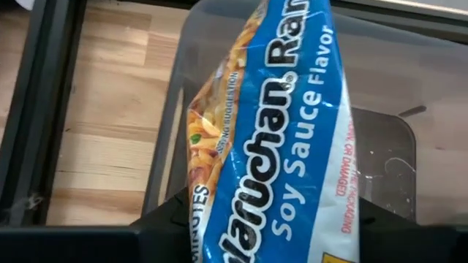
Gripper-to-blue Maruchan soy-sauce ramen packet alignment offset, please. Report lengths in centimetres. Correction is 0.1 cm to the right and 3.6 cm up.
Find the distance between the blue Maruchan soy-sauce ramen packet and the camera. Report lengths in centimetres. Depth: 5.9 cm.
